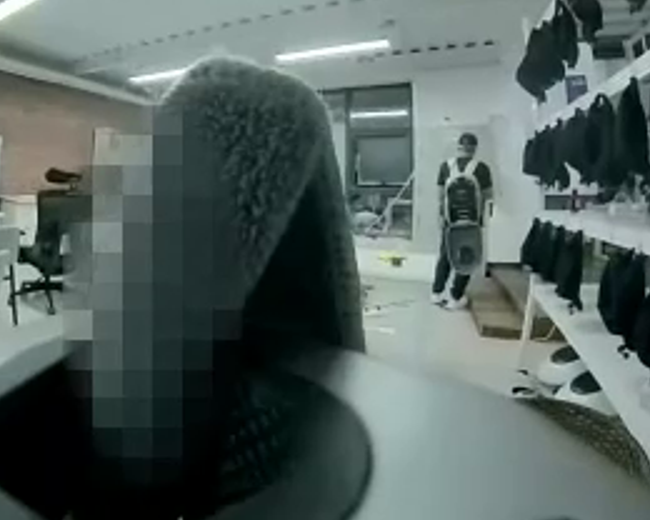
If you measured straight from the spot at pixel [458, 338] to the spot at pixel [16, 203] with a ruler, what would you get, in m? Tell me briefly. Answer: Around 4.69 metres.
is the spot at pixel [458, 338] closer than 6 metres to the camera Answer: yes
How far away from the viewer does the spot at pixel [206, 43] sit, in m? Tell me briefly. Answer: 3.68 metres or so.
